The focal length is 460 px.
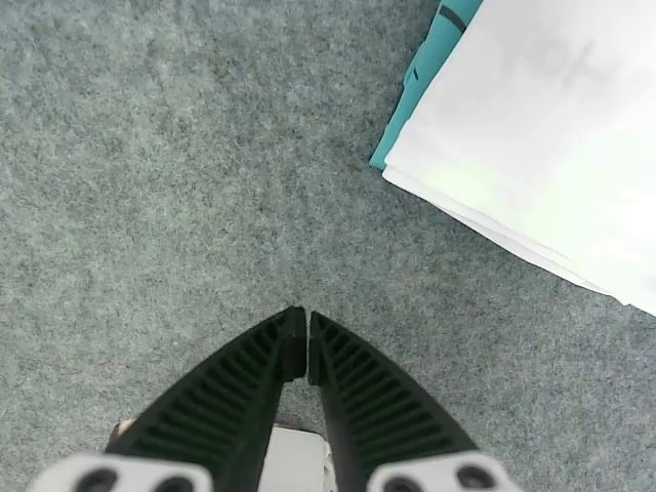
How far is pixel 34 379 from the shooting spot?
0.26 m

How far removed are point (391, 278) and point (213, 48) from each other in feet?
0.44

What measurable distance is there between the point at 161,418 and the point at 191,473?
0.058 feet

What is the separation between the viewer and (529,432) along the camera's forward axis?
0.25m

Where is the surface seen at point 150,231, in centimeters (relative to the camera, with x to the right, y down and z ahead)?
(-9.2, -0.8, 22.8)

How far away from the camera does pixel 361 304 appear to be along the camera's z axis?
236 millimetres

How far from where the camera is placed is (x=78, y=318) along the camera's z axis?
24.4 cm

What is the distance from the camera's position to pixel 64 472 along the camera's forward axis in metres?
0.07

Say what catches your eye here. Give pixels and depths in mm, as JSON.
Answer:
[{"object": "folded white shirt", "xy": [543, 134], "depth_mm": 185}]

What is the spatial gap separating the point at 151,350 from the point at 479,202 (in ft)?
0.60

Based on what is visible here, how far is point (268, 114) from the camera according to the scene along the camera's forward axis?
0.21 m

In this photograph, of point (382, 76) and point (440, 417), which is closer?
point (440, 417)

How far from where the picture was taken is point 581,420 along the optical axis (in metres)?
0.25

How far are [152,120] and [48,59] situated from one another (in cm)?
5.1

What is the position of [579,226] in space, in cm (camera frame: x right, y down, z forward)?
(10.4, -0.9, 20.0)

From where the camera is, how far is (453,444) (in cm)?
8.4

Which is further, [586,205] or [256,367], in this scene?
[586,205]
